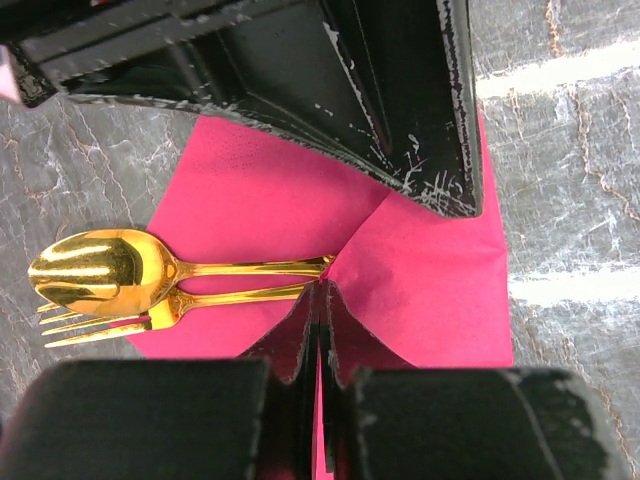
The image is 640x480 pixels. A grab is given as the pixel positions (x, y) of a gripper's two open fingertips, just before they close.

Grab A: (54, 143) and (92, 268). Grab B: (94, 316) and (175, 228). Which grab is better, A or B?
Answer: B

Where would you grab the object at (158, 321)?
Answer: [[102, 216], [136, 340]]

